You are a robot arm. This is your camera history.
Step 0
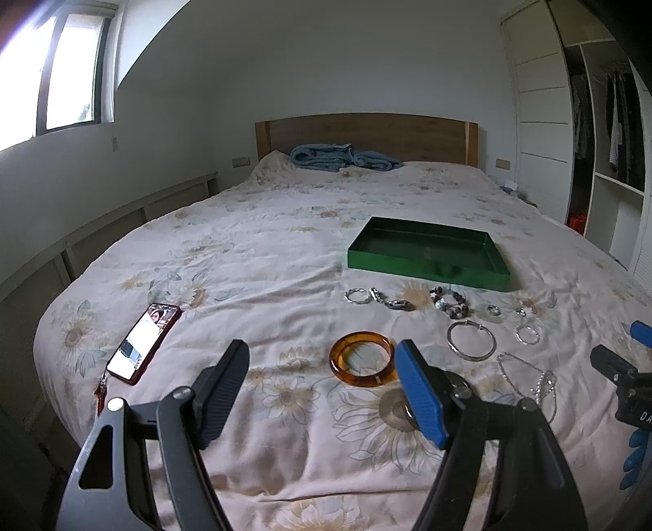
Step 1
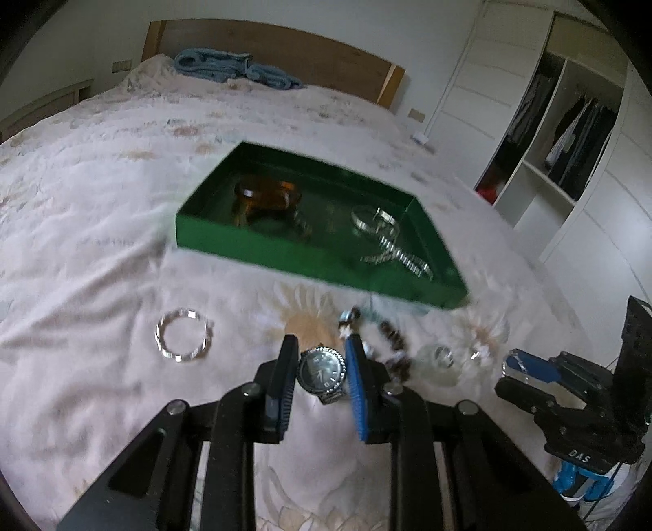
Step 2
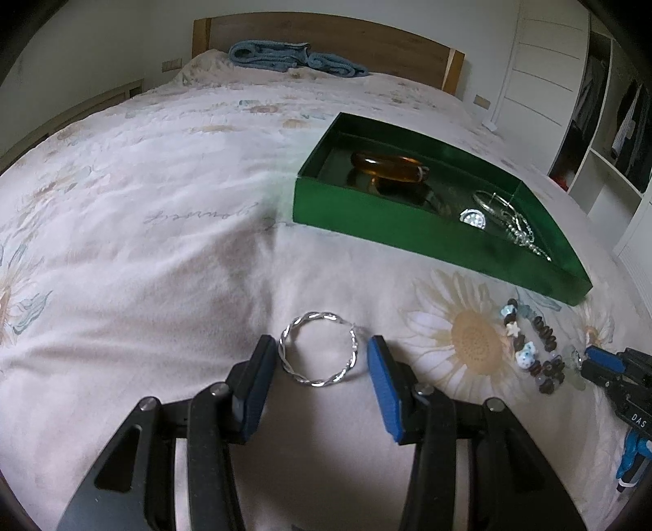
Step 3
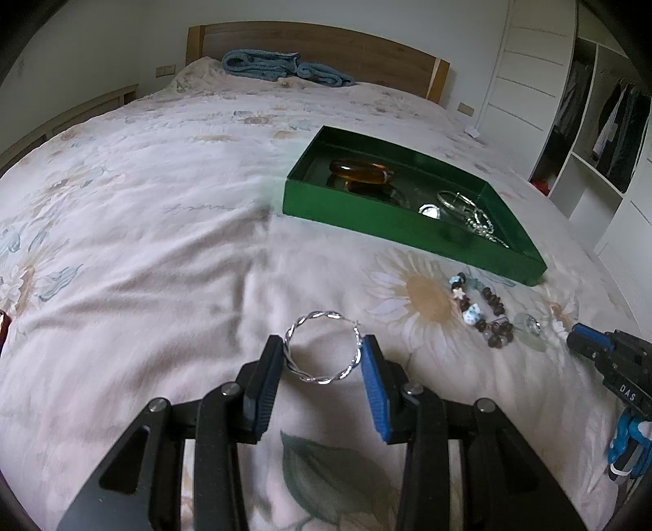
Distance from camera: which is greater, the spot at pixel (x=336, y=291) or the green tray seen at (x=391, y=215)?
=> the green tray seen at (x=391, y=215)
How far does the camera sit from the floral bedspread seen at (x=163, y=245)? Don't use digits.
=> sixteen centimetres
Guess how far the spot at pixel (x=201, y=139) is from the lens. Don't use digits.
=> thirty-two centimetres
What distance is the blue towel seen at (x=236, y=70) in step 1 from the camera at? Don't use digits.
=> ninety-four centimetres
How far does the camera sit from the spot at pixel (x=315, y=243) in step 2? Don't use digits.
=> fifteen centimetres
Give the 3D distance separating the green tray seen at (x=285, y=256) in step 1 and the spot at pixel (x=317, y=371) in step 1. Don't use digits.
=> twelve centimetres
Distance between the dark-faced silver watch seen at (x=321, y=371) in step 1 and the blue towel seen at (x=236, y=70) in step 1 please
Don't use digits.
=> one hundred forty-eight centimetres
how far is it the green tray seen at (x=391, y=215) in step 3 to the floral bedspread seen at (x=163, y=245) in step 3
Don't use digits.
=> eighteen centimetres
